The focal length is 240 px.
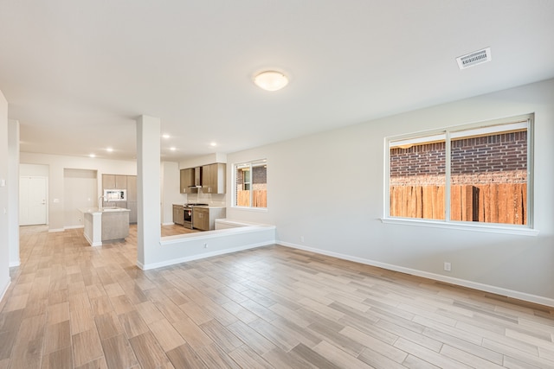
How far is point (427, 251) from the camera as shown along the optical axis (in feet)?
12.3

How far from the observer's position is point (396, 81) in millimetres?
2869

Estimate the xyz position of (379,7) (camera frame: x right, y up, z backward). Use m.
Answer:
(0.74, 1.28, -1.71)

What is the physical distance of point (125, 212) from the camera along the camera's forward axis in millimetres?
6547

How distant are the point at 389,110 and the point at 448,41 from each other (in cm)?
180

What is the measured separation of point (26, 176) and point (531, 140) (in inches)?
562

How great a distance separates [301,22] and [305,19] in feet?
0.13

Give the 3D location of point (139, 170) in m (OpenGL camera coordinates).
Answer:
(-2.38, 0.24, -4.12)

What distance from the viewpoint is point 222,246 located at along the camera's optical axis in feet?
17.0

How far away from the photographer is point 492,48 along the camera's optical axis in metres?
2.22

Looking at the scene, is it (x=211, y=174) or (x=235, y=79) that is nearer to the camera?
(x=235, y=79)

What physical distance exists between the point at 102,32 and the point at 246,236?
177 inches

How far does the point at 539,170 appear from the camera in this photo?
291cm

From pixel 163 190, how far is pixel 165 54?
8.30 meters

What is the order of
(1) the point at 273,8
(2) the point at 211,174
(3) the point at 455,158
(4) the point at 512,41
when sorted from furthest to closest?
(2) the point at 211,174
(3) the point at 455,158
(4) the point at 512,41
(1) the point at 273,8

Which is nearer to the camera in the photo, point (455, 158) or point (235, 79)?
point (235, 79)

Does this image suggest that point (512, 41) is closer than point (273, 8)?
No

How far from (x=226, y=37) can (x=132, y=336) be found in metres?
2.84

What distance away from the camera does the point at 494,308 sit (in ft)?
9.07

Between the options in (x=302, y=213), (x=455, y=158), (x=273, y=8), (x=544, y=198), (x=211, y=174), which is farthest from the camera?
(x=211, y=174)

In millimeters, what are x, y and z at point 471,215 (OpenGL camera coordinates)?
(2849, -457, -3490)

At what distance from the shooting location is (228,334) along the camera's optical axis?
89.0 inches

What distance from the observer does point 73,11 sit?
5.67 ft
